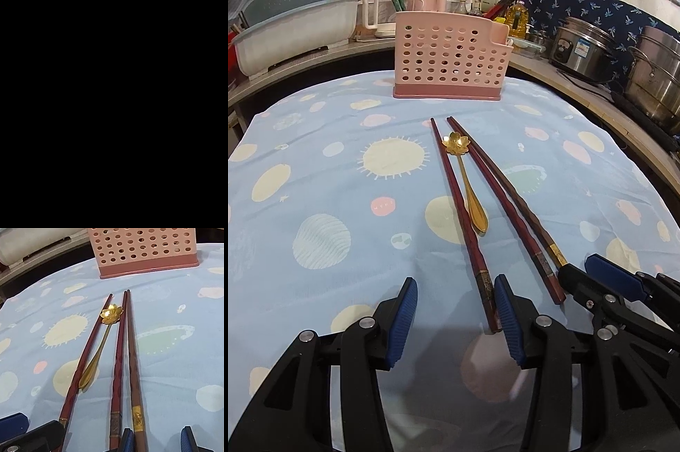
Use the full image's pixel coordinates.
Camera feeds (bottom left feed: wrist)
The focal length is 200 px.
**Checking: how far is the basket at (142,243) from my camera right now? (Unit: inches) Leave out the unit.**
12.5

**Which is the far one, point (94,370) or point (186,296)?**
point (186,296)

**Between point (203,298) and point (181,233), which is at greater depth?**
point (181,233)

